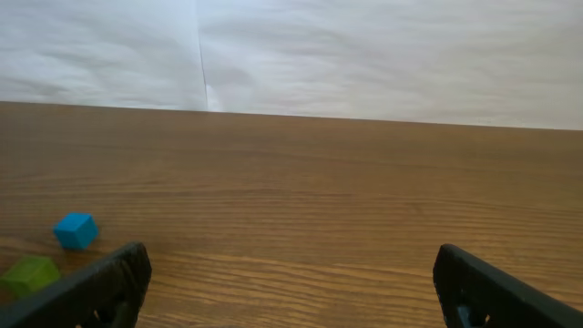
**At which pixel can you see the green cube, and how far away, in centimetres? (Use "skip" if it's out of view.)**
(x=29, y=273), 26.0 centimeters

**Do we move right or left to line up with the small blue cube seen at (x=75, y=230)? (Use "skip" if it's out of view.)**
left

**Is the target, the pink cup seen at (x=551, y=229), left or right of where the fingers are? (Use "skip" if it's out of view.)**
skip

